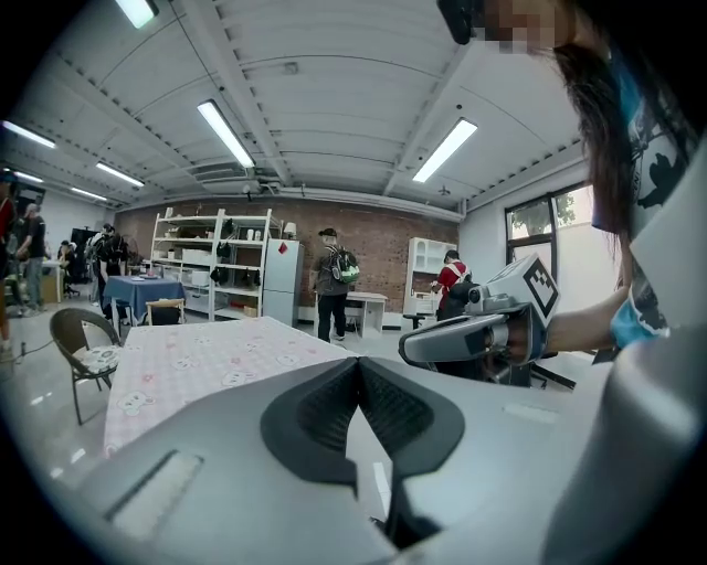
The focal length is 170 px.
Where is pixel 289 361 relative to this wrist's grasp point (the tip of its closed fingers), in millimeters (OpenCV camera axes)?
(-220, 222, 379)

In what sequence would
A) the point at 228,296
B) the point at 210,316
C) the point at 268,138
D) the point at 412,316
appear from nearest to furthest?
the point at 412,316 < the point at 268,138 < the point at 210,316 < the point at 228,296

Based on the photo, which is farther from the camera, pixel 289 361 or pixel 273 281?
pixel 273 281

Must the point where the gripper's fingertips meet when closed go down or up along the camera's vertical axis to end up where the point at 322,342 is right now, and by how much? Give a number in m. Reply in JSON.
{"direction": "down", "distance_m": 0.228}

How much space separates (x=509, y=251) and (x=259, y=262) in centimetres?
468.4

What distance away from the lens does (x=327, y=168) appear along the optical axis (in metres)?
2.606

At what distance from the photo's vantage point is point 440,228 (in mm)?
3465

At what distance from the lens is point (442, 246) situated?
3218 millimetres

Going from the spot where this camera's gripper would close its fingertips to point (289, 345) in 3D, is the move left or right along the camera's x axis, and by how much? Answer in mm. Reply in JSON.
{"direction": "left", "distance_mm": 264}

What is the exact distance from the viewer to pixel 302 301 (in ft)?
10.464

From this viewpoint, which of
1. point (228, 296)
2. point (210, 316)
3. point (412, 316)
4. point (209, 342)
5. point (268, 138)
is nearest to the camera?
point (209, 342)

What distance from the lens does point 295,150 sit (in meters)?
2.131

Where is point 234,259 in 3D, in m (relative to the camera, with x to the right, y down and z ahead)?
(-2.429, -0.351, 2.935)

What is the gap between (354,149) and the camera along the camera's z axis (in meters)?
2.093

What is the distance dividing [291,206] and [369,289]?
7.657 ft

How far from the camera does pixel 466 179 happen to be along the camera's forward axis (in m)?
2.331

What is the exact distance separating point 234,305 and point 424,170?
3.956 metres

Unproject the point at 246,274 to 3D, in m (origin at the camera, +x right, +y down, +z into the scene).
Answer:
(-1.726, -0.048, 2.390)

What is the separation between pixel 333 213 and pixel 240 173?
6.213 ft

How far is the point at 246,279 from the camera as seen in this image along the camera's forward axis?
2.377 m

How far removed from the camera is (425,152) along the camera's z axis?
6.392 feet

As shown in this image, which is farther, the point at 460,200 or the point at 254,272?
the point at 460,200

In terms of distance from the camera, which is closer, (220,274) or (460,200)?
(220,274)

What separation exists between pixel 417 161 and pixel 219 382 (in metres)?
3.061

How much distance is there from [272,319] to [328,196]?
8.917 ft

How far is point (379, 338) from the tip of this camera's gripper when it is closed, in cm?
295.2

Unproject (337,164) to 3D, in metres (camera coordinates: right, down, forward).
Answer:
(-0.299, -1.913, 2.512)
